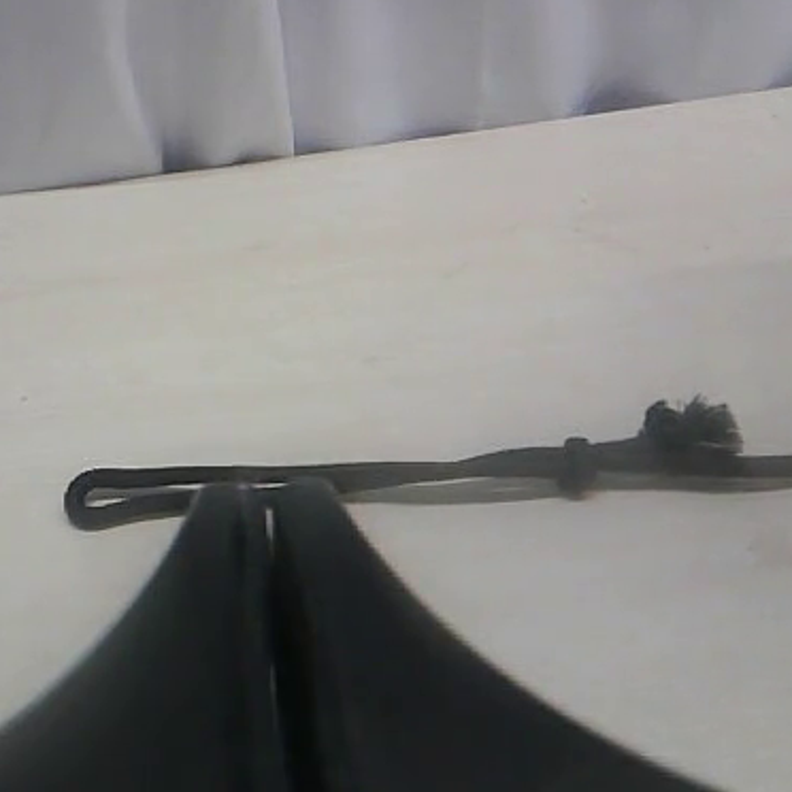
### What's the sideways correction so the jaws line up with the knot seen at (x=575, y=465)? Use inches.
Right by 4.6 in.

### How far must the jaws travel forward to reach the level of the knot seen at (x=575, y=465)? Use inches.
10.0 in.

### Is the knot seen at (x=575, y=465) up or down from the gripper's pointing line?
Down.

